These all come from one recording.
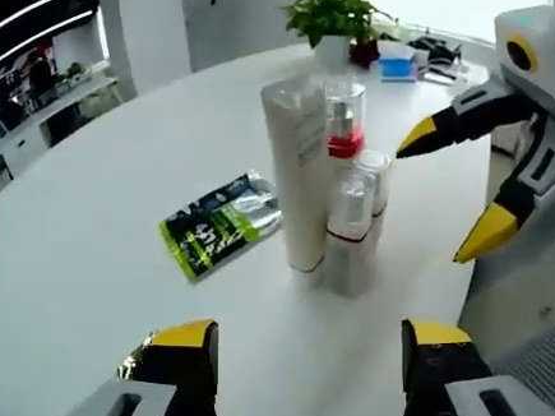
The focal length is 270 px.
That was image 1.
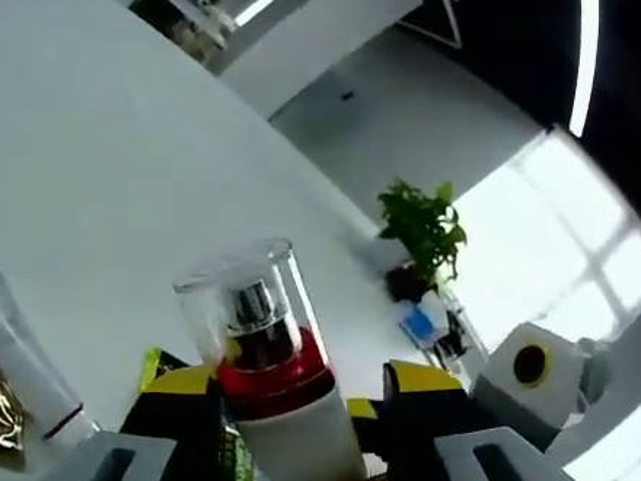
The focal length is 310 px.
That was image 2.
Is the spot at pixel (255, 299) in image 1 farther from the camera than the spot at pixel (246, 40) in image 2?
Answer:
no
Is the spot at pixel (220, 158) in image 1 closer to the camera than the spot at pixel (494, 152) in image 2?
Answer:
yes
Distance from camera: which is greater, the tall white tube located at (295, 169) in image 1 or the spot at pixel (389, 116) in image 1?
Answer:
spot at pixel (389, 116) in image 1
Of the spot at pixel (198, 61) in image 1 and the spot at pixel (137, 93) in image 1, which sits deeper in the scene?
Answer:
spot at pixel (198, 61) in image 1
